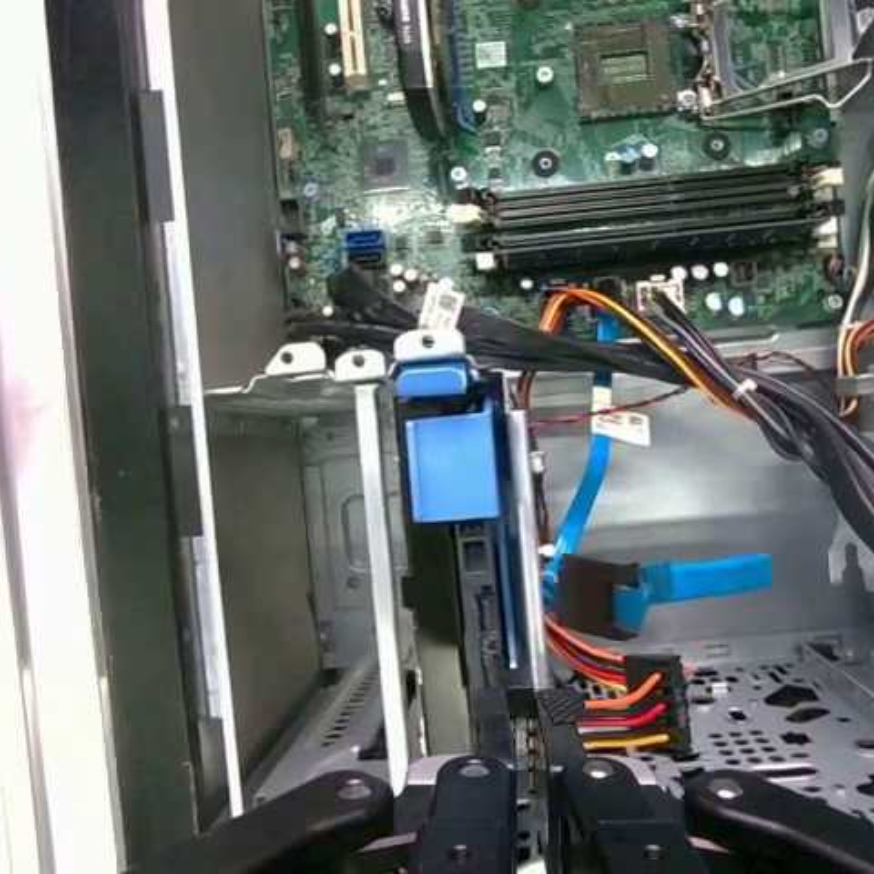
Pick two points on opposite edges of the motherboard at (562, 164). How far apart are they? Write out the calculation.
True span ≈ 24.1 cm
Endpoints: (279, 164), (836, 164)
Span in pixels = 836 - 279 = 557 px
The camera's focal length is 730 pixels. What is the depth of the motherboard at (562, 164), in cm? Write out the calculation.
Distance = focal length · true span / span in pixels = 730 · 24.1 / 557 = 31.6 cm
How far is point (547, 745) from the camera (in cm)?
12.8
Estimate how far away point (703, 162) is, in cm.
31.5
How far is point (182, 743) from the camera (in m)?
0.17
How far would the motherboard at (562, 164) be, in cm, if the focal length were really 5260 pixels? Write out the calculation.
Distance = focal length · true span / span in pixels = 5260 · 24.1 / 557 = 227.6 cm
